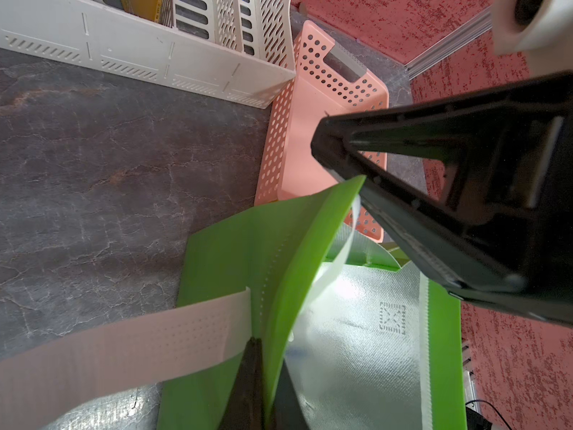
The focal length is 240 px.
1. Is the spot at pixel (494, 412) farther from the camera than the spot at pixel (272, 28), or is it the other way around?
the spot at pixel (494, 412)
2. How distant is the spot at pixel (428, 91) from the spot at pixel (272, 28)?
57.9 centimetres
3. Is the distance from the camera to the spot at pixel (242, 209) smaller than the distance from the camera to the spot at pixel (165, 177)? Reply YES or NO.
NO
4. Is the spot at pixel (516, 310) set back farther from the camera than the spot at pixel (428, 91)? Reply YES or NO.
NO
5. Checking: how far is the spot at pixel (200, 167) from my camera right now?
32.8 centimetres
